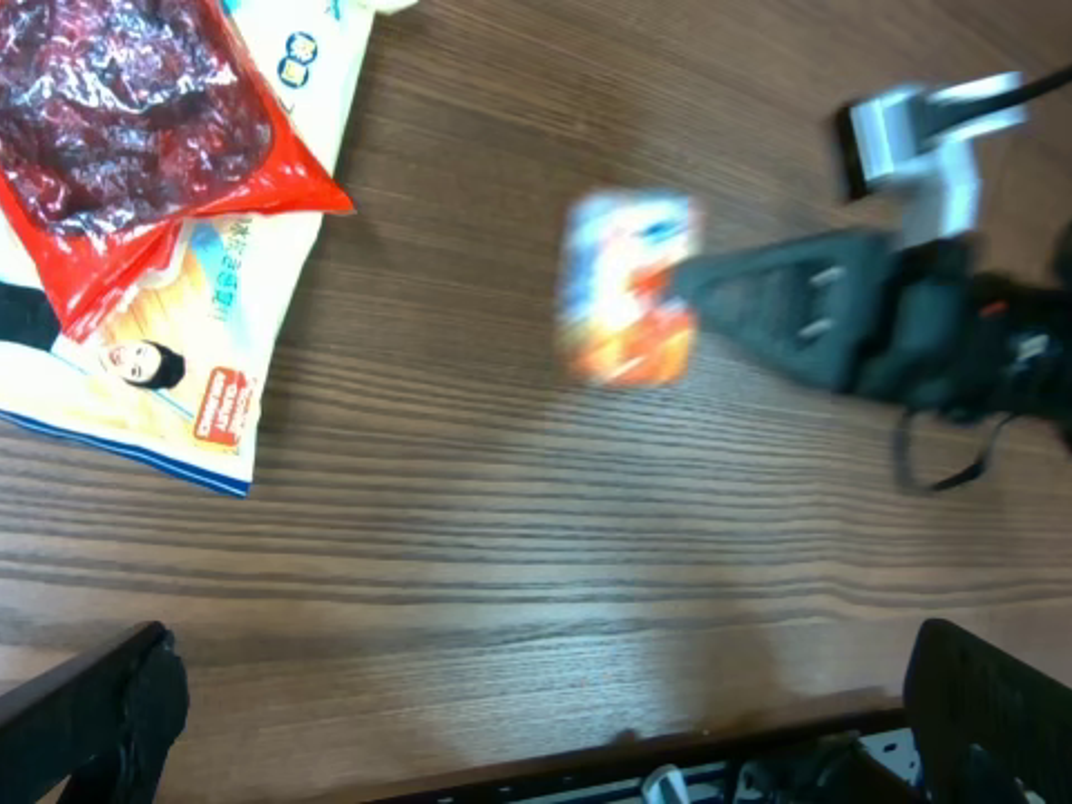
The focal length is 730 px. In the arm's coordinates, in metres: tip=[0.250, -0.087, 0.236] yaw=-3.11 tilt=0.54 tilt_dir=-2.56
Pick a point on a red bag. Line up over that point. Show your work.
Red bag: at (101, 101)
Going straight down, the gripper lands at: (278, 385)
Gap right in the image ≈ -0.054 m
Gap up in the image ≈ 0.101 m
Image right, in the arm's axes = (cos(yaw), sin(yaw)) = (cos(-3.11), sin(-3.11)) = (-1.000, -0.032)
Image up, in the arm's axes = (-sin(yaw), cos(yaw)) = (0.032, -1.000)
Move = gap right · image right + gap up · image up = -0.054 · (-1.000, -0.032) + 0.101 · (0.032, -1.000) = (0.057, -0.099) m
Target = tip + move = (0.250, -0.087) + (0.057, -0.099) = (0.307, -0.186) m
Length of the move = √(0.057² + (-0.099)²) = 0.114 m
Lined up already (within 0.02 m)? 0.114 ≥ 0.02, so no
